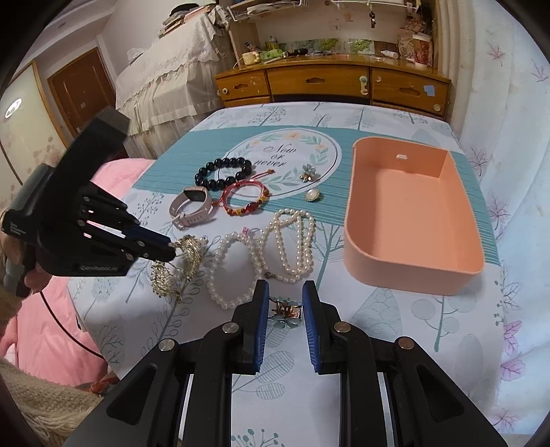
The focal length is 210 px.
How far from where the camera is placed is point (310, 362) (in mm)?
145

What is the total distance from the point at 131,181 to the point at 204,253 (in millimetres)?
771

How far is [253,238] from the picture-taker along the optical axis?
9.04 inches

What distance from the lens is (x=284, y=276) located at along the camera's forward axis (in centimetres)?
19.5

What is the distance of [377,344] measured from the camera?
0.07 m

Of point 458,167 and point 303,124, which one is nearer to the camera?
point 458,167

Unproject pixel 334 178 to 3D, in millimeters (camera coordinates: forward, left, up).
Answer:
(265, -66, 77)

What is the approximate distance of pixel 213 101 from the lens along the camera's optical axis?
1079mm

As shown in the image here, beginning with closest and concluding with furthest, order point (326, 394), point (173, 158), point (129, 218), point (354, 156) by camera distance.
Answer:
point (326, 394), point (129, 218), point (354, 156), point (173, 158)

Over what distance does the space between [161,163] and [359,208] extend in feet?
1.46

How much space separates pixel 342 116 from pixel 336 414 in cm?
48.5

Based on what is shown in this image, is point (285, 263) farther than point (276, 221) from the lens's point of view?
No

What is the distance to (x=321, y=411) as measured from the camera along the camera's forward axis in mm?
119

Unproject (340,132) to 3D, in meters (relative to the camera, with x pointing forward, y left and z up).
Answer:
(0.340, -0.103, 0.190)

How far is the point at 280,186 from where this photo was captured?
27.3cm

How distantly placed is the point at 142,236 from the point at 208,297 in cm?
8.9

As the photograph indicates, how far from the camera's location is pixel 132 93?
1.15 meters

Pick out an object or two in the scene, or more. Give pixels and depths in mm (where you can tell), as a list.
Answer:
- black bead bracelet (223, 170)
- empty peach tray (413, 268): 133 mm
- small flower hair clip (285, 315): 171 mm
- pink blanket (43, 347)
- pink watch (193, 206)
- wooden dresser (330, 83): 741 mm
